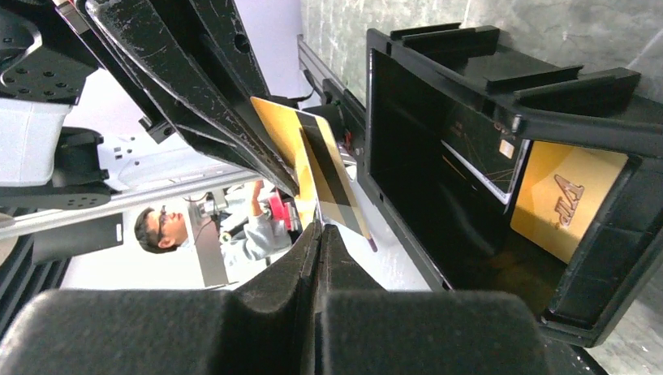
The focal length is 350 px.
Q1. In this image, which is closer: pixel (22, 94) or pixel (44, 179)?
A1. pixel (22, 94)

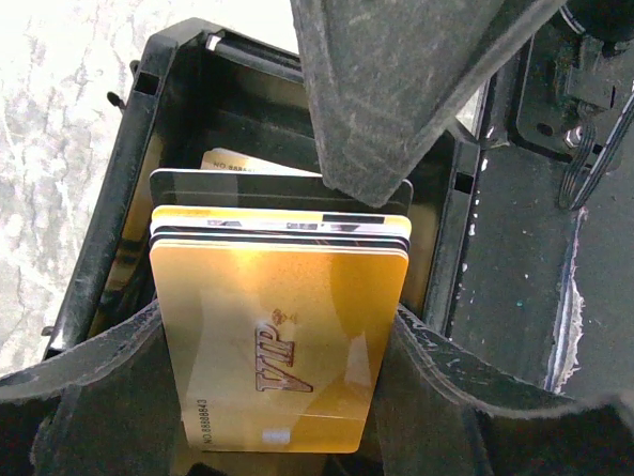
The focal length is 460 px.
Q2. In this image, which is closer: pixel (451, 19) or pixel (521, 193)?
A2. pixel (451, 19)

